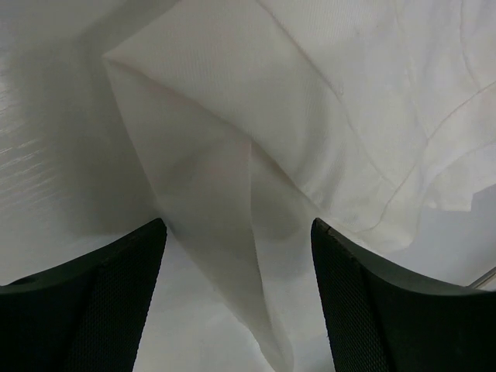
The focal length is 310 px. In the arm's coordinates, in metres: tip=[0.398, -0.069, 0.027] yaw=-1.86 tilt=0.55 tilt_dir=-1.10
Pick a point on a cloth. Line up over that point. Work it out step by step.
Cloth: at (345, 110)
Spot straight below the gripper: (224, 206)
Offset right in the picture ≈ 0.072 m
Offset up in the picture ≈ 0.043 m
Picture right, in the arm's axes = (cos(yaw), sin(yaw)) = (cos(-1.86), sin(-1.86)) = (-0.285, -0.958)
Picture up, in the arm's axes = (-sin(yaw), cos(yaw)) = (0.958, -0.285)
Move = offset right × picture right + offset up × picture up = 0.072 × (-0.285, -0.958) + 0.043 × (0.958, -0.285) = (0.021, -0.081) m
Target = tip + move = (0.398, -0.069) + (0.021, -0.081) = (0.419, -0.150) m
Length of the move = √(0.021² + (-0.081)²) = 0.084 m
Lined up before moving (within 0.02 m)? 0.084 ≥ 0.02, so no
